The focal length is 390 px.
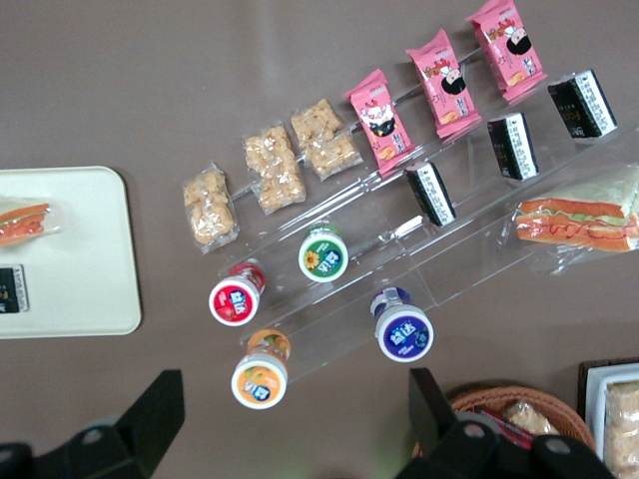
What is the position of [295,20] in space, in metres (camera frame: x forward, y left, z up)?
(0.538, 0.041, 0.310)

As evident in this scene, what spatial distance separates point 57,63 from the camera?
549 mm

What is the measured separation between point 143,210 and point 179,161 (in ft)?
0.311

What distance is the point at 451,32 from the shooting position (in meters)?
0.539

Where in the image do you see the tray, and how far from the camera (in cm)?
[70,249], 59.5 cm

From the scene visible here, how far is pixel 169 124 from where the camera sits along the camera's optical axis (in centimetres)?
56.4

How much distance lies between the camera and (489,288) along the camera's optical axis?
60.6 centimetres

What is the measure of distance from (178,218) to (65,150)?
0.635 feet

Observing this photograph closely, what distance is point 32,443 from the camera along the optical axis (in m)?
0.657

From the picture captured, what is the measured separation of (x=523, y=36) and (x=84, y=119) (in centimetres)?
61.5

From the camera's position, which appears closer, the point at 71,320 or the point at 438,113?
the point at 438,113

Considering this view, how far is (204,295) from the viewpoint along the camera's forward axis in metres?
0.610

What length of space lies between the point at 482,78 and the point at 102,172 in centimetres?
57.3

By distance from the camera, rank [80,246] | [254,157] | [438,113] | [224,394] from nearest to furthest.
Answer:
[438,113] → [254,157] → [80,246] → [224,394]

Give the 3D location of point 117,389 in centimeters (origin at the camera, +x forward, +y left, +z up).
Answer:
(63.9, 34.6, -25.1)

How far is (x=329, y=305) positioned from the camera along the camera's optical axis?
0.612 m

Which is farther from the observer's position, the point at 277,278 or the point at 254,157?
the point at 277,278

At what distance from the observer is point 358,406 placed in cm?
64.3
